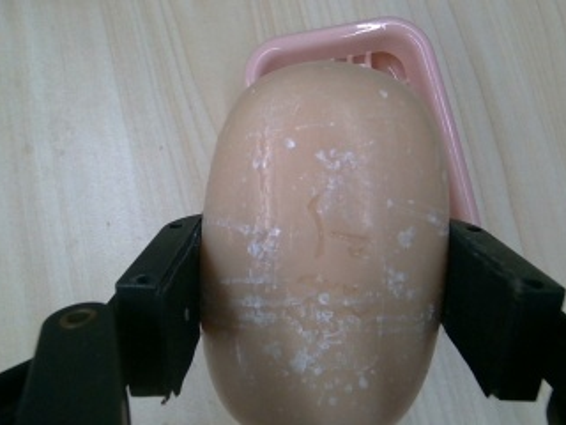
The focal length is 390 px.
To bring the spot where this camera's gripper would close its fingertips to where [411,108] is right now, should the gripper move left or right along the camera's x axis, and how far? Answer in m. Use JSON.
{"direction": "right", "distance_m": 0.018}

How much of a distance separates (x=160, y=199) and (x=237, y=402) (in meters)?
0.132

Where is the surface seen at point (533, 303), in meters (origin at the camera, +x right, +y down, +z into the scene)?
(0.042, 0.015, 0.065)

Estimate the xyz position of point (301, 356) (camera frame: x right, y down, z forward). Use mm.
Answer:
(3, 27, 71)

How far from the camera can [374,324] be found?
0.236ft

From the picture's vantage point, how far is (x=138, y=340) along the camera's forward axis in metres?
0.067

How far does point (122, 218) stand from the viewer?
7.44 inches

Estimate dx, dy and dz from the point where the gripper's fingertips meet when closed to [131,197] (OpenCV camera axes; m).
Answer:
(-0.083, -0.016, 0.078)

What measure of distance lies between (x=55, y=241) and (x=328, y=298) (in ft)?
0.550

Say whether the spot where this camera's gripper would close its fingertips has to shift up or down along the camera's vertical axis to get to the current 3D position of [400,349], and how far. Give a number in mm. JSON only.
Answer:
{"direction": "down", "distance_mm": 18}

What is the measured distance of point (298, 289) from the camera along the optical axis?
0.071 m

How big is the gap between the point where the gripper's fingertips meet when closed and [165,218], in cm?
10.2

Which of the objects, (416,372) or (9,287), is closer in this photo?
(416,372)

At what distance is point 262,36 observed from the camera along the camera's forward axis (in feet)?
0.660

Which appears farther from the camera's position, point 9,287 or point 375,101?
point 9,287

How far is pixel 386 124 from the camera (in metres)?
0.074

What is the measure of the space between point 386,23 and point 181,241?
13.9 centimetres

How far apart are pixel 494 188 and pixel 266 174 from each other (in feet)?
0.536

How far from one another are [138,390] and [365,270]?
0.047m

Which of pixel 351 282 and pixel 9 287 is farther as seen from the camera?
pixel 9 287

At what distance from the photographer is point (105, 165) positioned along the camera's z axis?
192mm

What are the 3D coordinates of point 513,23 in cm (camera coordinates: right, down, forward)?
(12.3, -10.0, 20.4)

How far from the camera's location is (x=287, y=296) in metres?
0.071

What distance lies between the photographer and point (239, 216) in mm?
74

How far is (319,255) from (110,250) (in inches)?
5.84
